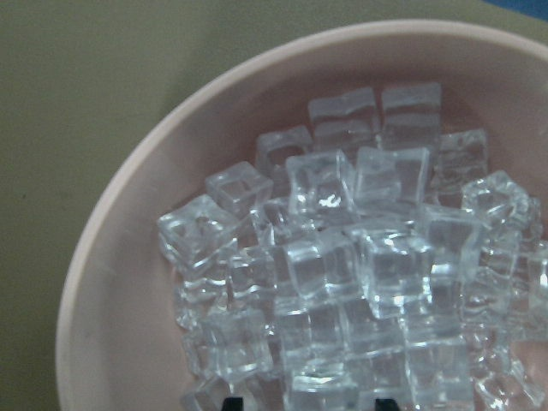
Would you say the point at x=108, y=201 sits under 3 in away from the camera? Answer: no
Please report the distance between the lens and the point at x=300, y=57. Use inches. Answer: 4.2 in
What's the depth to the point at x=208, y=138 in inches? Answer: 5.1 in
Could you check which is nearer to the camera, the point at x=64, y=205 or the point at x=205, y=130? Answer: the point at x=205, y=130
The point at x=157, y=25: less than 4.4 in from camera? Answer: no
